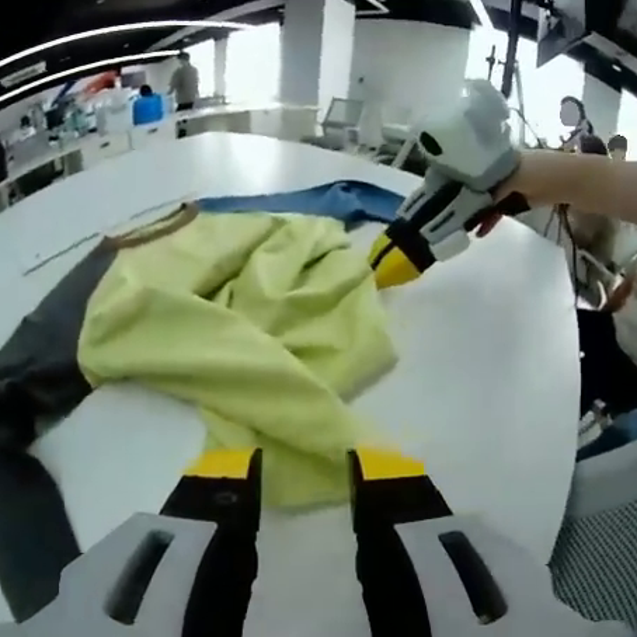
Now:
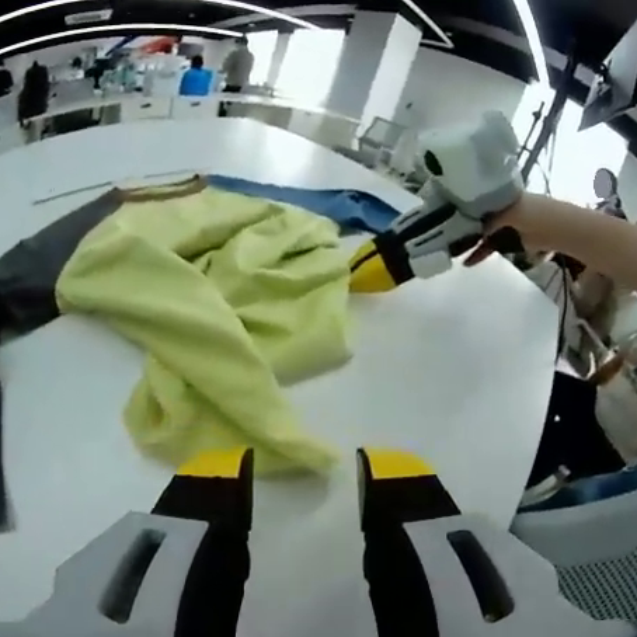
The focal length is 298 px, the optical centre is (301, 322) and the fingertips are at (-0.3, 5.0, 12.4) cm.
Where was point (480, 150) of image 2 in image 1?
[476, 123]
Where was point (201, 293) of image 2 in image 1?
[236, 332]
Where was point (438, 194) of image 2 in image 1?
[438, 173]
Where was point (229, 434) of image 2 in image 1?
[310, 468]
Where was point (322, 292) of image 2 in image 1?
[353, 299]
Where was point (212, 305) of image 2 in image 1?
[253, 341]
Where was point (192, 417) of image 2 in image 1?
[272, 464]
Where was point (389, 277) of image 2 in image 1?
[412, 266]
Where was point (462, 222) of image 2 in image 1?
[471, 198]
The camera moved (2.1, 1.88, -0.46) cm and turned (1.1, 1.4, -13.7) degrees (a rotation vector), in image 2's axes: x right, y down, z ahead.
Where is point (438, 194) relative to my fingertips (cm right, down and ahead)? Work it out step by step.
Same point in image 1: (438, 173)
Lens distortion: large, but it mostly cancels out here
Without the rotation = (438, 173) rotated by (-1.1, -1.4, 13.7) degrees = (458, 217)
Parallax in y = 217 - 194 = 23 px
Pixels from centre = 217 - 322 = -105 px
Depth = (focal length × move down - pixels from centre × move ahead) / parallax = (298 × 1.88 - (-105) × (-0.46)) / 23 = (560.24 - 48.3) / 23 = 511.94 / 23 = 22.3 cm
Right of the camera ≈ 11.9 cm
Down from the camera ≈ -11.2 cm
From the fingertips = (right, down, depth) - fingertips = (11.9, -11.2, 22.3) - (-0.3, 5.0, 12.4) = (12.2, -16.2, 9.9) cm
Would closing now pinch that exact spot? no
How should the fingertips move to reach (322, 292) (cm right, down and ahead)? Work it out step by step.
Same point in image 1: (353, 299)
Lens distortion: small
Without the rotation = (353, 299) rotated by (-1.1, -1.4, 13.7) degrees = (349, 317)
Parallax in x = 349 - 322 = 27 px
Pixels from centre = 349 - 301 = 48 px
Depth = (focal length × move right - pixels from centre × move ahead) / parallax = (298 × 2.1 - 48 × (-0.46)) / 27 = (625.8 - (-22.08)) / 27 = 647.88 / 27 = 24.0 cm
Right of the camera = (x - centre x) × depth / focal length = (322 - 301) × 24.0 / 298 = 1.7 cm
Down from the camera = (y - centre y) × depth / focal length = (292 - 322) × 24.0 / 298 = -2.4 cm
From the fingertips = (right, down, depth) - fingertips = (1.7, -2.4, 24.0) - (-0.3, 5.0, 12.4) = (2.0, -7.4, 11.6) cm
Would closing now pinch that exact spot? no
